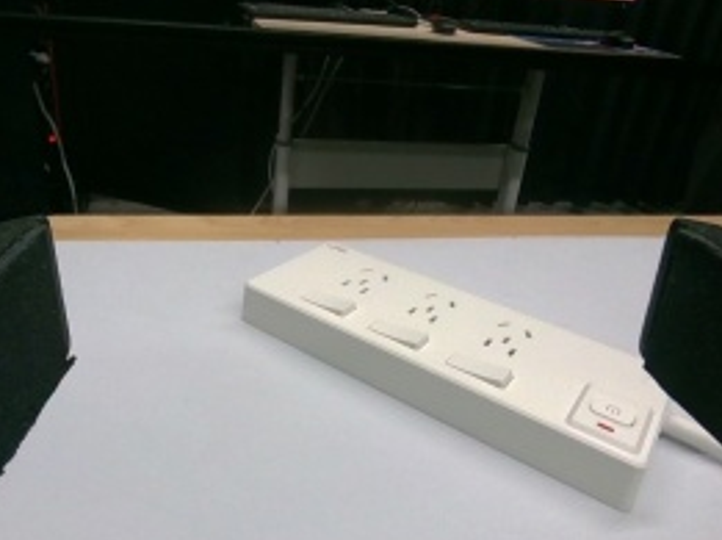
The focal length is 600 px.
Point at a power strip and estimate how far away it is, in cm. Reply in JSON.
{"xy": [535, 389], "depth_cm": 27.5}
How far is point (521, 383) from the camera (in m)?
0.279
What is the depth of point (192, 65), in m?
1.895
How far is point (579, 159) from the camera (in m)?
2.524
